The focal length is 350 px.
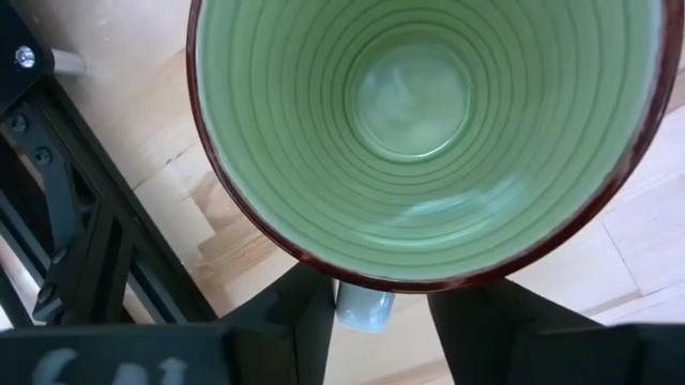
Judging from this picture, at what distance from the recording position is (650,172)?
0.150 metres

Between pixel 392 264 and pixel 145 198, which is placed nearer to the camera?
pixel 392 264

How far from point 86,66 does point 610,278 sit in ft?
0.947

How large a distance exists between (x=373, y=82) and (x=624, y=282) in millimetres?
151

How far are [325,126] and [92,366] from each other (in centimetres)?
7.9

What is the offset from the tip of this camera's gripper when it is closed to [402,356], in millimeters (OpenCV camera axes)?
(21, 69, 79)

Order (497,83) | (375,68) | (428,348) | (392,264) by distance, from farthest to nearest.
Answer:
1. (428,348)
2. (375,68)
3. (497,83)
4. (392,264)

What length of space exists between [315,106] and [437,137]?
0.148ft

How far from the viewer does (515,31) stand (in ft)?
0.280

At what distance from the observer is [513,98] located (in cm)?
8.9

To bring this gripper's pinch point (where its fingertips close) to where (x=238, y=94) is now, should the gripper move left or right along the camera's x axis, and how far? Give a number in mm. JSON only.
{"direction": "left", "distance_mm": 34}

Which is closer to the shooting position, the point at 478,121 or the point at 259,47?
the point at 259,47

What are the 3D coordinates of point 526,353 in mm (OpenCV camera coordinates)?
(28, 25, 54)

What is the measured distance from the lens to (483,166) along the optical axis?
0.087 metres

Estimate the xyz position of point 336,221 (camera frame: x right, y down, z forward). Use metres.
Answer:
(-0.002, 0.006, 0.078)

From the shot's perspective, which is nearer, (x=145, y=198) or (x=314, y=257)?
(x=314, y=257)

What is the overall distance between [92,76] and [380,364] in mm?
224

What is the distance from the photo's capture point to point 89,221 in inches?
6.61

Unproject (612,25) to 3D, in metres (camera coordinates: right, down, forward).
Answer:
(0.047, -0.030, 0.060)

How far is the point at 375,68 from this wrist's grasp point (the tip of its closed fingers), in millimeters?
63

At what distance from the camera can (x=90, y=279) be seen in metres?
0.152

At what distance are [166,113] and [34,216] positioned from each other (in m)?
0.099

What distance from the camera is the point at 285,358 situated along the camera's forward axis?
53mm

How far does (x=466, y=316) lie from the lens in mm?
75

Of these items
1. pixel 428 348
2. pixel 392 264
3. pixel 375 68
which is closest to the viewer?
pixel 392 264

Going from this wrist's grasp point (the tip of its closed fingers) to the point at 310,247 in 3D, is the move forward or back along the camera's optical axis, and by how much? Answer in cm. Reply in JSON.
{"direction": "back", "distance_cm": 4.1}

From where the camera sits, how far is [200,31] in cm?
6.6
